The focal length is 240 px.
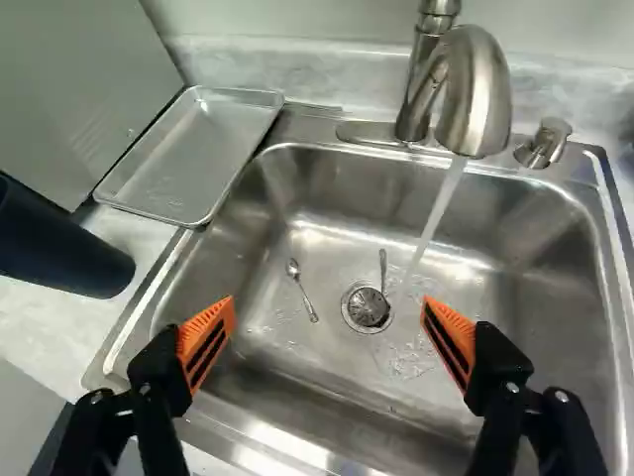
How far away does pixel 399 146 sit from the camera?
398 mm

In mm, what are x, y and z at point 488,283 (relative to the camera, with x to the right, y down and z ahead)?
(332, 72, 481)

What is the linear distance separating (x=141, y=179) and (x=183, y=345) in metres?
0.437

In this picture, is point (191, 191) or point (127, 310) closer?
point (127, 310)

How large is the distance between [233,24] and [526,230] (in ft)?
2.091

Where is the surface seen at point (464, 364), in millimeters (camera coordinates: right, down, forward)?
(73, 62, 125)

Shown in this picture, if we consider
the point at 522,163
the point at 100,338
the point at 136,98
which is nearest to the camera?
the point at 100,338

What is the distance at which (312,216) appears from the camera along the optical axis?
0.570 metres

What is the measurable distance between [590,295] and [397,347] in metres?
0.297

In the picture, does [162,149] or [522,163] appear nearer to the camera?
[522,163]

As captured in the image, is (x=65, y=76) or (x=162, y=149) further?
(x=162, y=149)

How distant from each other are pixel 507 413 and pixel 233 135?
1.730ft

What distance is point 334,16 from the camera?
0.377 metres

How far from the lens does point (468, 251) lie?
0.500m

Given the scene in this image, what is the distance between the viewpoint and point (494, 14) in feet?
1.047

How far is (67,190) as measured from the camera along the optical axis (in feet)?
1.160

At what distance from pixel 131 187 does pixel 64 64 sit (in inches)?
7.30

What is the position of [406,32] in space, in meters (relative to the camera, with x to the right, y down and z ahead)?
(0.127, -0.341, 0.368)

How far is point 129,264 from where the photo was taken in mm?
337

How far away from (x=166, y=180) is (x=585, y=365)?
66.0 cm

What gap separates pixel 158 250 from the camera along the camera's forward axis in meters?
0.358

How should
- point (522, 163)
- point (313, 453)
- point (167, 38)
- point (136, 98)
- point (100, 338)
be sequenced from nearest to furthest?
point (313, 453) < point (100, 338) < point (522, 163) < point (136, 98) < point (167, 38)

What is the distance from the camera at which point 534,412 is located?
0.100 meters
